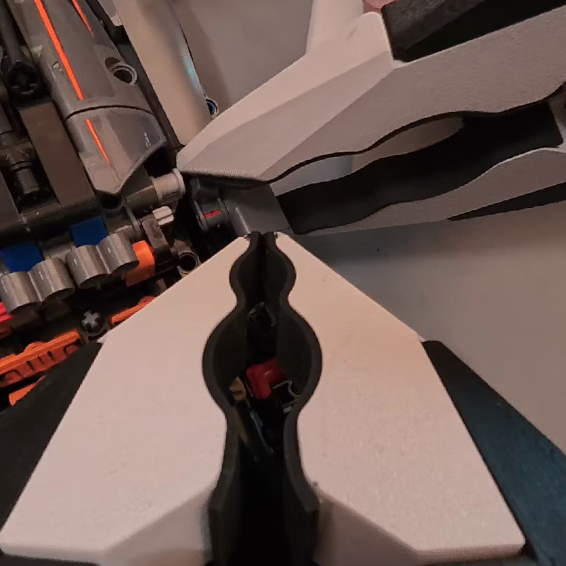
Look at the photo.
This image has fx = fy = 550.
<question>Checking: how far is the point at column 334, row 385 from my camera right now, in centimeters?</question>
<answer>8.6 cm</answer>
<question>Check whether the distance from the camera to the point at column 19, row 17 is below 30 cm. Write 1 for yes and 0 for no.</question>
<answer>1</answer>
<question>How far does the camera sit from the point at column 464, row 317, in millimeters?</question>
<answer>218 mm</answer>
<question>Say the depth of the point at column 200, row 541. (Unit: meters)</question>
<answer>0.069 m</answer>
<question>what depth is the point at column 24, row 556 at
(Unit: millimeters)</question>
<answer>61 mm</answer>
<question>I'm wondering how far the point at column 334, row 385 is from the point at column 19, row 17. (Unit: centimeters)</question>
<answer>11.6 cm</answer>
